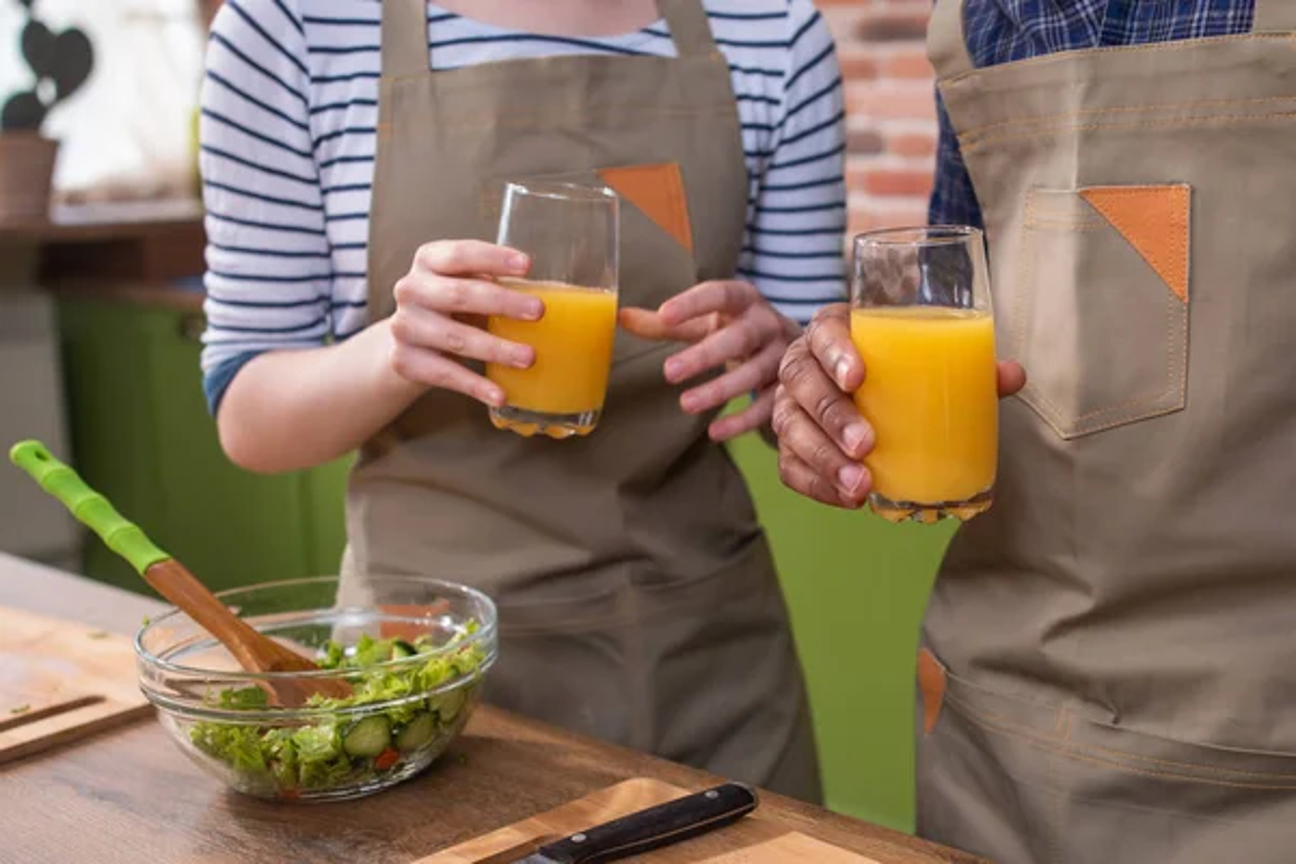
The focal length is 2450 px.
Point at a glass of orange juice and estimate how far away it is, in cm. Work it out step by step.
Pixel: (927, 372)
Edges: (916, 230), (936, 519)
Size in pixels = √((936 - 916)² + (519 - 230)²) = 290 px
Physical size ≈ 16.4 cm
Depth = focal length × physical size / size in pixels = 2450 × 16.4 / 290 = 138.6 cm
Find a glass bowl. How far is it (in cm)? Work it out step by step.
Pixel: (357, 646)
Edges: (158, 711), (495, 655)
Size in pixels = √((495 - 158)² + (711 - 655)²) = 342 px
Physical size ≈ 19.0 cm
Depth = focal length × physical size / size in pixels = 2450 × 19.0 / 342 = 136.1 cm
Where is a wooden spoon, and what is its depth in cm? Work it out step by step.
Pixel: (178, 579)
Edges: (18, 446), (342, 696)
Size in pixels = √((342 - 18)² + (696 - 446)²) = 409 px
Physical size ≈ 23.7 cm
Depth = focal length × physical size / size in pixels = 2450 × 23.7 / 409 = 142.0 cm
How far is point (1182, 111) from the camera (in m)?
1.403
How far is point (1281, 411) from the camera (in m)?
1.381
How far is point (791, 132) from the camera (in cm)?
168.8
